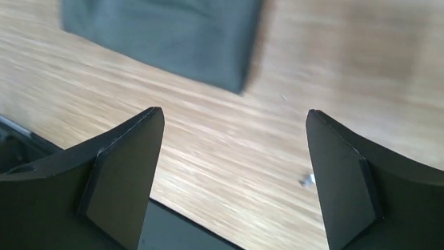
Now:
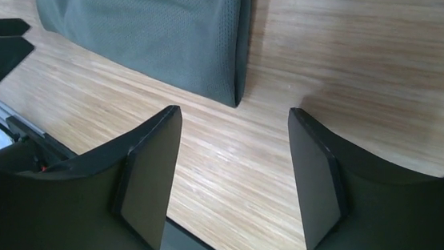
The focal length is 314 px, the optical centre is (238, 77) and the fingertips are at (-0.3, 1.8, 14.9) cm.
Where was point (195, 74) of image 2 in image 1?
[209, 68]
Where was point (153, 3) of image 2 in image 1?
[179, 12]
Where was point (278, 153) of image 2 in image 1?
[272, 132]
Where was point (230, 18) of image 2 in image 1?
[247, 23]
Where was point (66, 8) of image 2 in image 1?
[95, 13]
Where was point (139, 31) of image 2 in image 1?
[163, 33]
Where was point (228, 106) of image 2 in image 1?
[232, 94]
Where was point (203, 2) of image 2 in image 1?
[224, 12]
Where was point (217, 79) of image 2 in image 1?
[228, 71]
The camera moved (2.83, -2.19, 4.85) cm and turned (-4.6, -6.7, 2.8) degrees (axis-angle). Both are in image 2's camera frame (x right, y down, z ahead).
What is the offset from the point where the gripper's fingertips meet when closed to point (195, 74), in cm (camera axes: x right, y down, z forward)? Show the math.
Match in image 1: (209, 68)
Lens distortion: small
With the camera's turn undone = (209, 68) rotated by (4.6, 6.7, -2.8) degrees = (245, 43)
Shift in x = 245 - 195 = 50 px
Pixels from centre = 245 - 238 = 7 px
Depth = (focal length * move right - pixels from centre * move ahead) / shift = (314 * 2.83 - 7 * 4.85) / 50 = (888.62 - 33.95) / 50 = 854.67 / 50 = 17.1 cm
Right of the camera = (x - centre x) * depth / focal length = (195 - 238) * 17.1 / 314 = -2.3 cm
Down from the camera = (y - centre y) * depth / focal length = (74 - 77) * 17.1 / 314 = -0.2 cm
From the fingertips = (right, down, depth) - fingertips = (-2.3, -0.2, 17.1) - (-0.3, 1.8, 14.9) = (-2.0, -2.0, 2.2) cm
Between the fingers? no
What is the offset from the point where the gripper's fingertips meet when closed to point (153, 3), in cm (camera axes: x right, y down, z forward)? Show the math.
Match in image 1: (179, 12)
Lens distortion: small
With the camera's turn undone = (179, 12) rotated by (4.6, 6.7, -2.8) degrees = (212, -11)
Shift in x = 212 - 153 = 59 px
Pixels from centre = 212 - 238 = -26 px
Depth = (focal length * move right - pixels from centre * move ahead) / shift = (314 * 2.83 - (-26) * 4.85) / 59 = (888.62 - (-126.1)) / 59 = 1014.72 / 59 = 17.2 cm
Right of the camera = (x - centre x) * depth / focal length = (153 - 238) * 17.2 / 314 = -4.7 cm
Down from the camera = (y - centre y) * depth / focal length = (3 - 77) * 17.2 / 314 = -4.1 cm
From the fingertips = (right, down, depth) - fingertips = (-4.7, -4.1, 17.2) - (-0.3, 1.8, 14.9) = (-4.4, -5.9, 2.3) cm
Between the fingers? no
